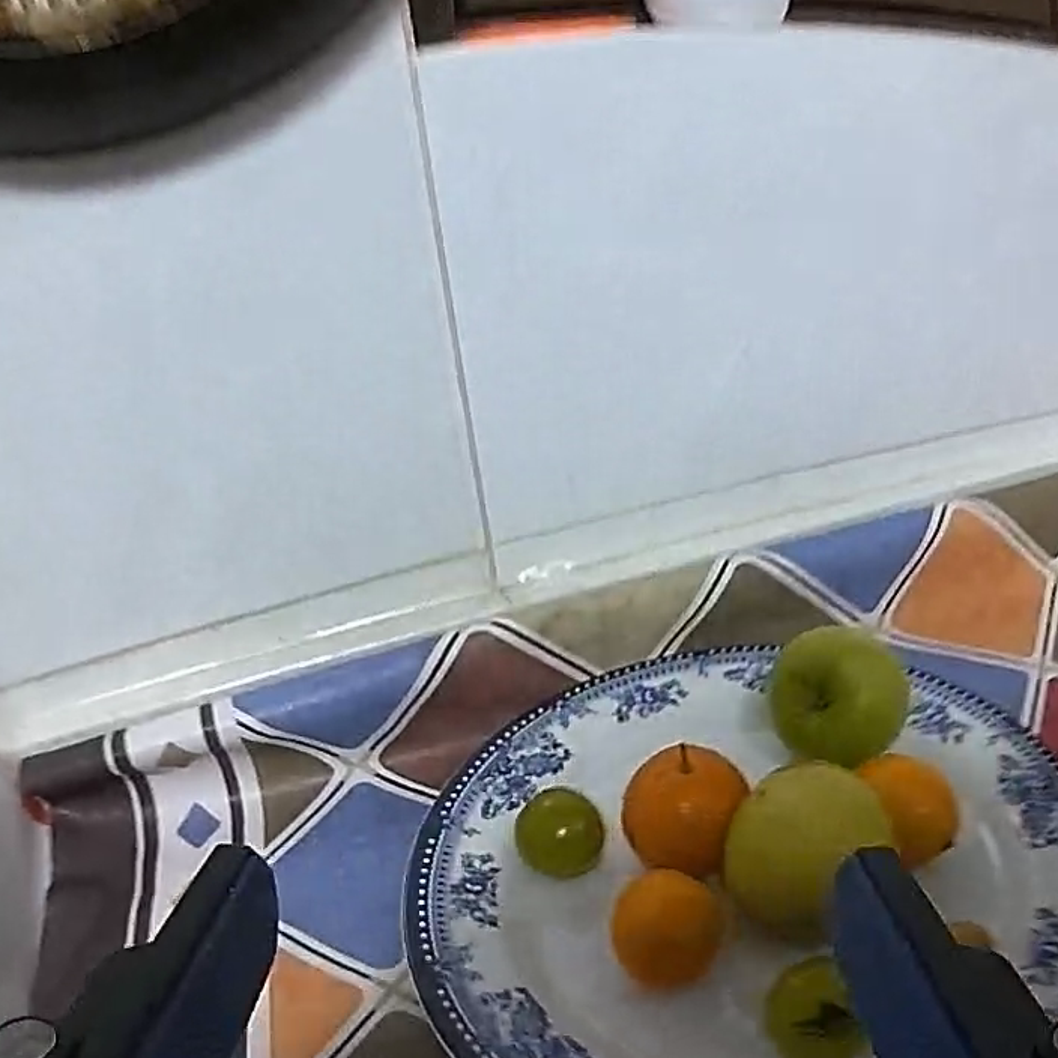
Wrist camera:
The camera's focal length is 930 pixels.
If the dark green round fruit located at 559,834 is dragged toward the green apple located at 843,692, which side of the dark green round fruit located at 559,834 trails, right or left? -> left
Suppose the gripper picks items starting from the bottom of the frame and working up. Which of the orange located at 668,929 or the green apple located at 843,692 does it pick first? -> the orange
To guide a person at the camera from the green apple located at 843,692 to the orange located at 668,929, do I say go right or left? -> left
